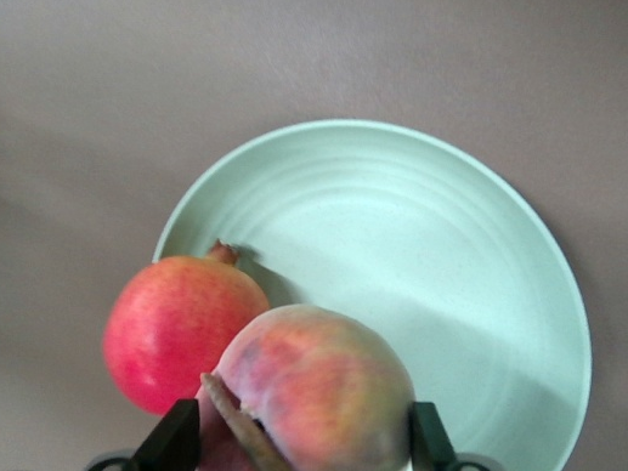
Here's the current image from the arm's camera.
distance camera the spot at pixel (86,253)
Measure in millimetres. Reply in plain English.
310 millimeters, roughly.
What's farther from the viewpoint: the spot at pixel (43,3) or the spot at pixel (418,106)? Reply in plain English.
The spot at pixel (43,3) is farther.
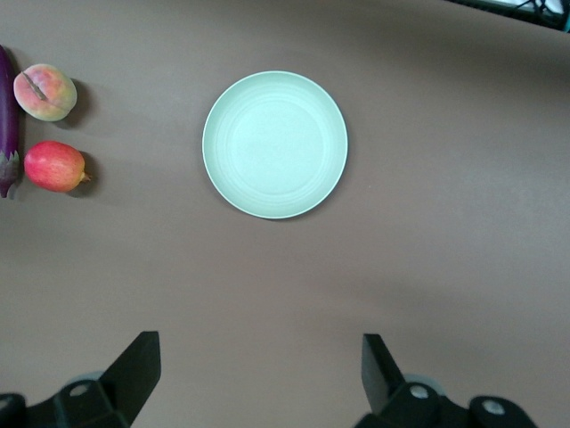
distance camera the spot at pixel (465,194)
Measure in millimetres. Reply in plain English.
552 millimeters, roughly.
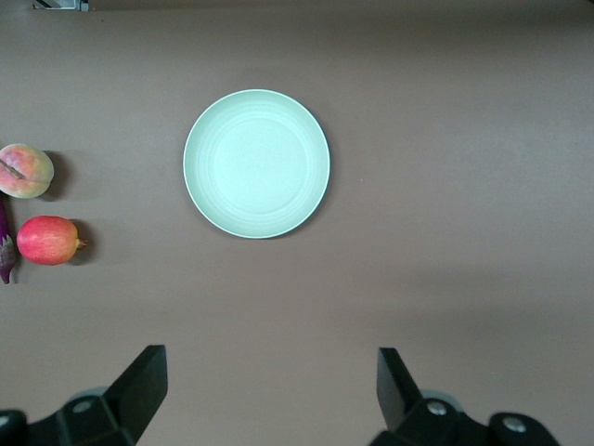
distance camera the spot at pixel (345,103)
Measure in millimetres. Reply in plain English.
561 millimeters, roughly.
